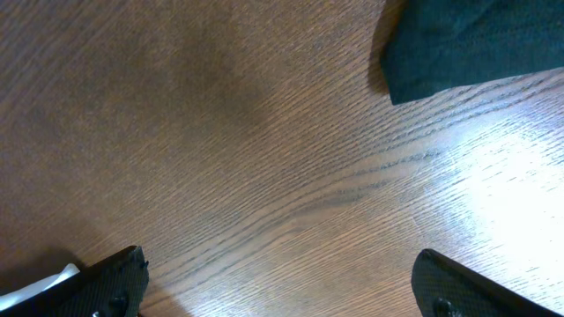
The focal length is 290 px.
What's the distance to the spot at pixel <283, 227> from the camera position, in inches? 7.6 in
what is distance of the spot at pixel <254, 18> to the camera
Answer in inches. 6.0 in
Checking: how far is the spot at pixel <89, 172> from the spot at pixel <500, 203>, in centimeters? 26.6 cm
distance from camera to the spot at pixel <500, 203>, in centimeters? 17.0 cm
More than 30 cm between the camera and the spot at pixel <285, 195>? No
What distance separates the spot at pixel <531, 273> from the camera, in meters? 0.182 m
